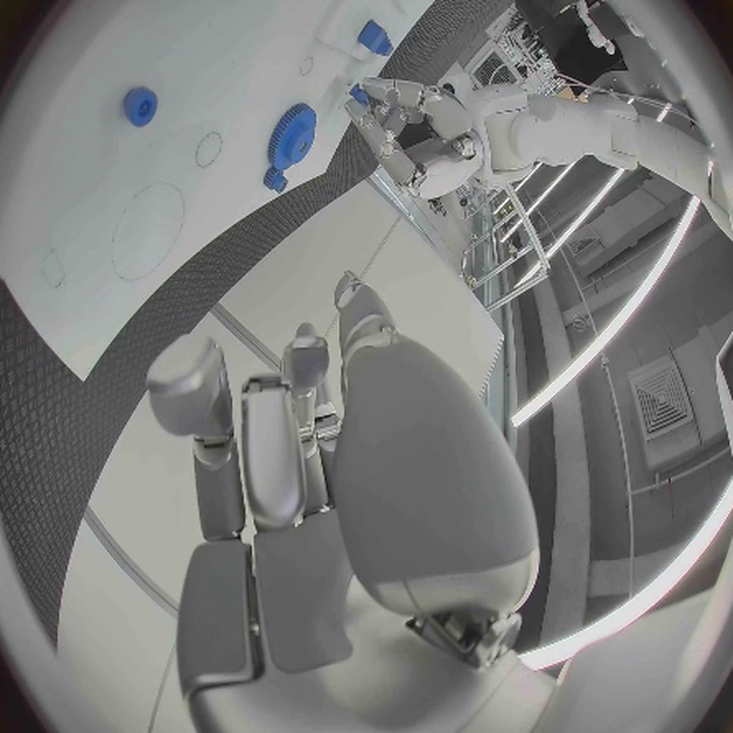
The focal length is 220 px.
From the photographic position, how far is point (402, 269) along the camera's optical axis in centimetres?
114.8

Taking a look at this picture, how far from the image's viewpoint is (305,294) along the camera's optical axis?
40.71 inches

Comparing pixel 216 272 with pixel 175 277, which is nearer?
pixel 175 277

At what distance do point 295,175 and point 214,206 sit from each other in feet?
0.449

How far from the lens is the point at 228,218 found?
18.0 cm

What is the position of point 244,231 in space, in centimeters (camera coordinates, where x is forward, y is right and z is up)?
(23.3, -15.1, 13.5)

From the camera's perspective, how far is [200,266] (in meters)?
0.189

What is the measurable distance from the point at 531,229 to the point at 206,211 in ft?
4.779

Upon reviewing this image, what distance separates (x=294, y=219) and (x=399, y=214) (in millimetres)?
959

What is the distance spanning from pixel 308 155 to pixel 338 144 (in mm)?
70

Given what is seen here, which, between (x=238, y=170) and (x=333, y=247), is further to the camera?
(x=333, y=247)

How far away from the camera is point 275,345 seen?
1007mm

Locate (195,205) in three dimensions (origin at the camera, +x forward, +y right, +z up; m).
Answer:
(0.127, -0.135, 0.103)

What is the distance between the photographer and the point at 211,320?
0.877 meters

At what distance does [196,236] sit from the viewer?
5.97 inches

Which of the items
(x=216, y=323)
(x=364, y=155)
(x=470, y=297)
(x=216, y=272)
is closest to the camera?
(x=216, y=272)

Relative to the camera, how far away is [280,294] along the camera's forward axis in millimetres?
999
